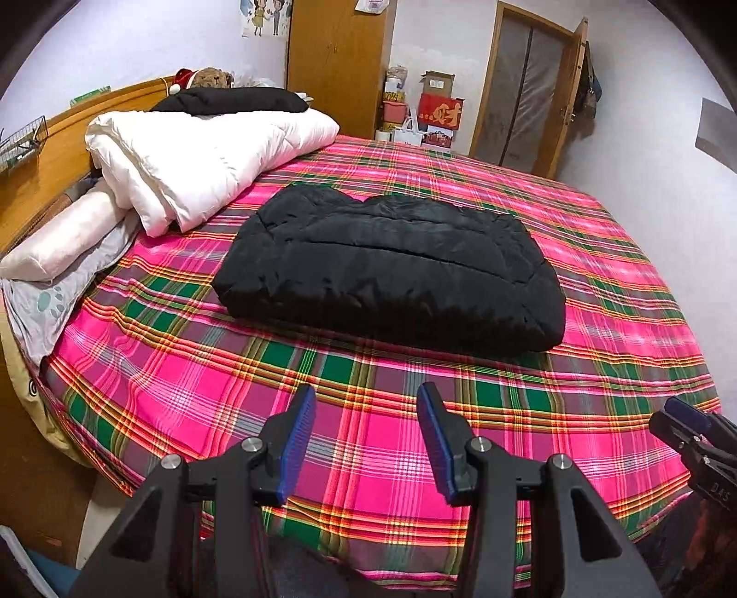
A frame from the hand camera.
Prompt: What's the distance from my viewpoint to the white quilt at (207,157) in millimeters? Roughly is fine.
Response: About 510 mm

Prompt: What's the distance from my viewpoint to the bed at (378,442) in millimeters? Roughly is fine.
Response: About 276 mm

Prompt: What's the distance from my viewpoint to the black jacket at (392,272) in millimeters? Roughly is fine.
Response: About 317 mm

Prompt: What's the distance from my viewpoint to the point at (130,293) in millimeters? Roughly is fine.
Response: About 373 mm

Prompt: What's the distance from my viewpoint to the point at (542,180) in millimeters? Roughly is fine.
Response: About 1056 mm

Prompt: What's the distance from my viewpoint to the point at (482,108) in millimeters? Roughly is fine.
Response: About 2031 mm

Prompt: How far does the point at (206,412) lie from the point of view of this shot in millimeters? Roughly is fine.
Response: About 269 mm

